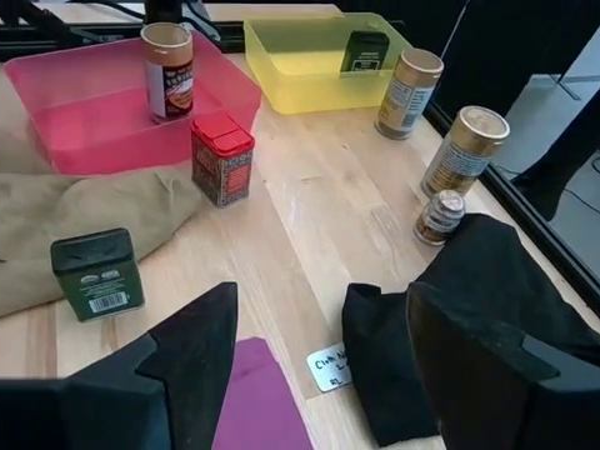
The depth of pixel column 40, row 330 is 34 centimetres.
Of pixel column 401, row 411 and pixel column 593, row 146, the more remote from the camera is pixel column 593, row 146.
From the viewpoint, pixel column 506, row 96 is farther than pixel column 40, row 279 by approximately 166 centimetres.
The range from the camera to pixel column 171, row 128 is 45 centimetres.
